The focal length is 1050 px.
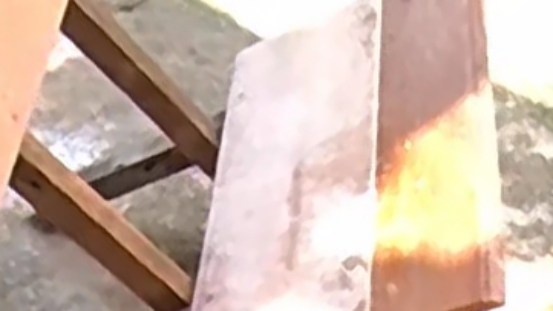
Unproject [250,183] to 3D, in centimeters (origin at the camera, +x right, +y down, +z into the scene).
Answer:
(-2.0, 2.1, 80.1)

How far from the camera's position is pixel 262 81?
881 millimetres

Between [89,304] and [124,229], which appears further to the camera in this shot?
[89,304]

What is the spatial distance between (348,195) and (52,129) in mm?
478

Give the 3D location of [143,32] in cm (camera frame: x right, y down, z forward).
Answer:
(-15.9, -14.6, 127.3)

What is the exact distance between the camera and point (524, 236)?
38.57 inches

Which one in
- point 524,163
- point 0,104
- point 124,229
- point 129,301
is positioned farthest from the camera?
point 524,163

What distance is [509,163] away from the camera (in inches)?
41.43

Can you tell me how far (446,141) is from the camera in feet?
2.34

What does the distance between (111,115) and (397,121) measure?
1.495ft

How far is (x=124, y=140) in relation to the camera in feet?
3.60

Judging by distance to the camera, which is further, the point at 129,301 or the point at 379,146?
the point at 129,301

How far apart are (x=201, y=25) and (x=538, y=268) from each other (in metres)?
0.48

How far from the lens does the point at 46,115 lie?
1.12 m

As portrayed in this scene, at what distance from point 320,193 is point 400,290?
130 millimetres

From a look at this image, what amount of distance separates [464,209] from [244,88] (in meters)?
0.29

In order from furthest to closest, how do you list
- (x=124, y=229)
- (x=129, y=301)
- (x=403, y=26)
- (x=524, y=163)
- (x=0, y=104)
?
(x=524, y=163) > (x=129, y=301) > (x=403, y=26) > (x=124, y=229) > (x=0, y=104)

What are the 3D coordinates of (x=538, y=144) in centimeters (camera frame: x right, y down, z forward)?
(26.5, -1.1, 106.4)

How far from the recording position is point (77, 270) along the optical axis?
978 millimetres

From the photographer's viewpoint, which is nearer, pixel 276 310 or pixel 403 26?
pixel 276 310

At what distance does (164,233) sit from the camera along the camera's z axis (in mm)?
1030

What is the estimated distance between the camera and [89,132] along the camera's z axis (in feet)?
3.60

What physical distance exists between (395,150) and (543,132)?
1.278 feet
